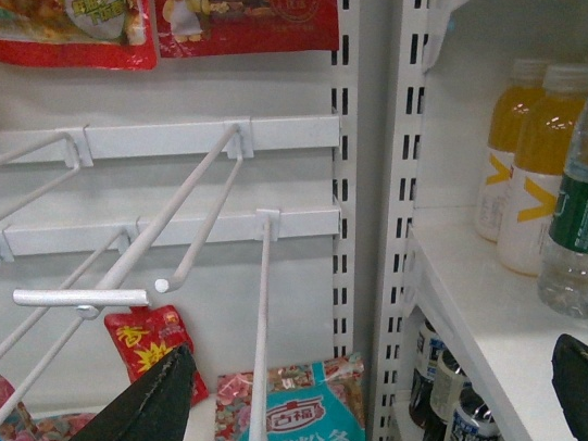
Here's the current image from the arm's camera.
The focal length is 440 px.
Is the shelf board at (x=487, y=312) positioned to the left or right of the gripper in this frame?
Hmm, right.

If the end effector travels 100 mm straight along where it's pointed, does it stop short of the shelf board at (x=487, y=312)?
yes

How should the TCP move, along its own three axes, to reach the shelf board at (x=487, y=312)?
It's 129 mm to the right, 159 mm down and 232 mm forward.

